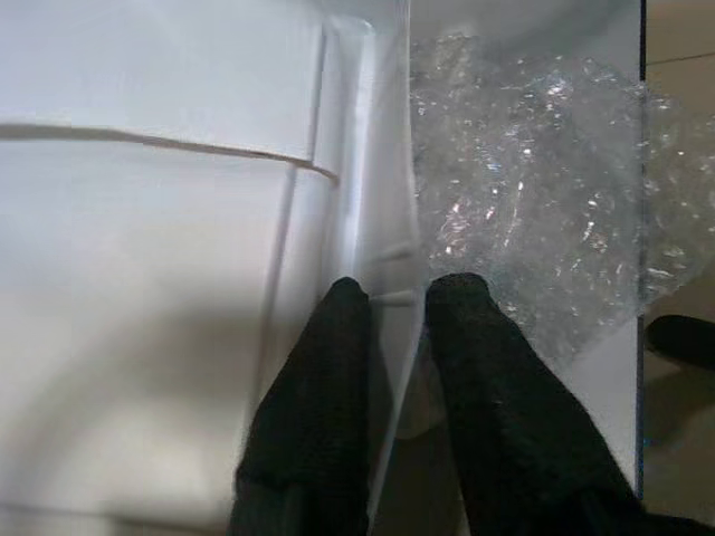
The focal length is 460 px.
the surface at (x=492, y=314) to the surface at (x=266, y=408) dist: 4.0 cm
the surface at (x=473, y=328)–the surface at (x=612, y=505) distance: 3.5 cm
the surface at (x=612, y=505) depth value: 7.1 cm
camera depth of the surface at (x=587, y=499): 7.1 cm
estimated 3D distance, the surface at (x=587, y=499) to the surface at (x=503, y=376): 2.7 cm
